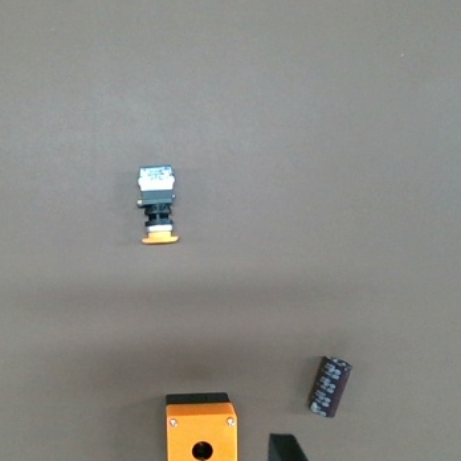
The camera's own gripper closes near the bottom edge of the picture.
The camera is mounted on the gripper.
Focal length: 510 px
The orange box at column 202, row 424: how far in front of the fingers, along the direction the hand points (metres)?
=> 0.346
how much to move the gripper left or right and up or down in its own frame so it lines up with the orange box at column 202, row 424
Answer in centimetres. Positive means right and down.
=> 6.0, 15.0
